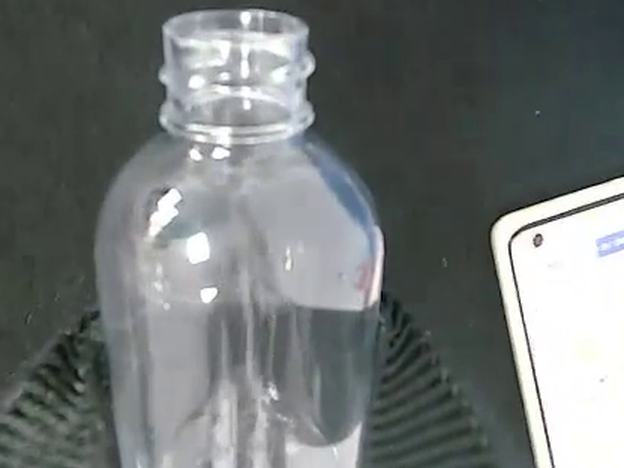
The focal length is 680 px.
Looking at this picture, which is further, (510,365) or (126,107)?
(510,365)

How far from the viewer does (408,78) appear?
221 mm

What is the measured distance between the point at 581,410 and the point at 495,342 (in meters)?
0.04

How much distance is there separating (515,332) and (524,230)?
0.04 m

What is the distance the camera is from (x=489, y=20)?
0.743ft

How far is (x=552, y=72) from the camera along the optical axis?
234 mm

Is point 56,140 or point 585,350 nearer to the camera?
point 56,140

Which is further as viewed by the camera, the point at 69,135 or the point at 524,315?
the point at 524,315

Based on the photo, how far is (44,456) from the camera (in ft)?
0.30

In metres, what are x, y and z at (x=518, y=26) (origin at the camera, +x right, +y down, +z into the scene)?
(0.068, -0.069, 0.229)

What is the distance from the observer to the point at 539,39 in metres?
0.23

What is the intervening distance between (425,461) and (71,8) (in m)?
0.16

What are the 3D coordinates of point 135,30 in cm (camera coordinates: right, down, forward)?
(-5.2, -6.0, 19.7)

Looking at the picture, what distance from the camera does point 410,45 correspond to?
220 millimetres

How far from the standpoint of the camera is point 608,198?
24.2 cm

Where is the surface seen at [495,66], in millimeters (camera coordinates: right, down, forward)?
(61, -56, 229)

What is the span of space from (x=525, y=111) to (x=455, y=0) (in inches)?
1.74

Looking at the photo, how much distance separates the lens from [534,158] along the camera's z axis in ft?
0.77

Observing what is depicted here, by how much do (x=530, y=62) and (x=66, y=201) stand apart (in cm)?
15.7

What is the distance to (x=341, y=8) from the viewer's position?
21.3cm

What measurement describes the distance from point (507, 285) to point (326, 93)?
91mm
